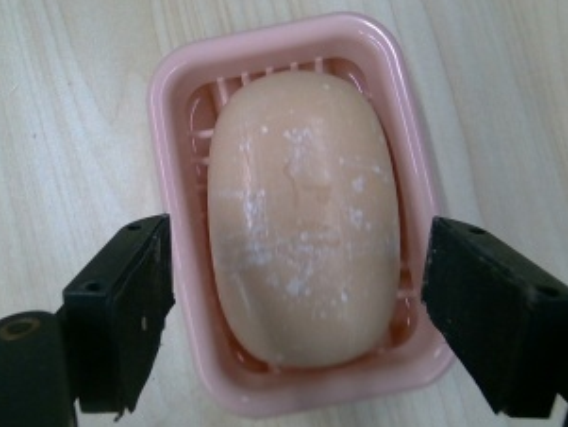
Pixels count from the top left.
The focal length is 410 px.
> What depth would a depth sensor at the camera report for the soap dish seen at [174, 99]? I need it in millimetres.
132 mm.
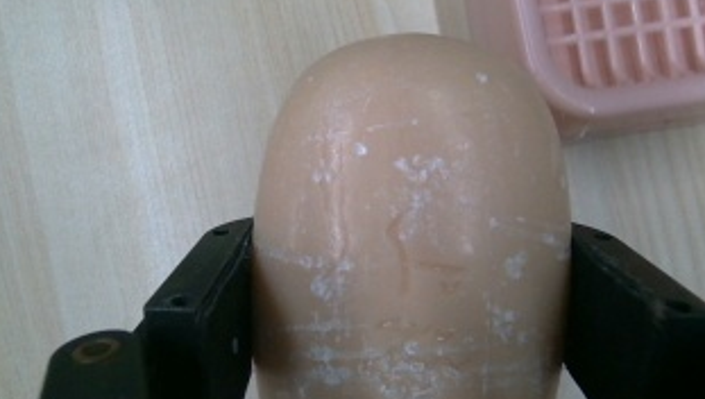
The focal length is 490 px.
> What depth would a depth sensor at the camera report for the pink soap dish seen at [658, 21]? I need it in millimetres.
144 mm.
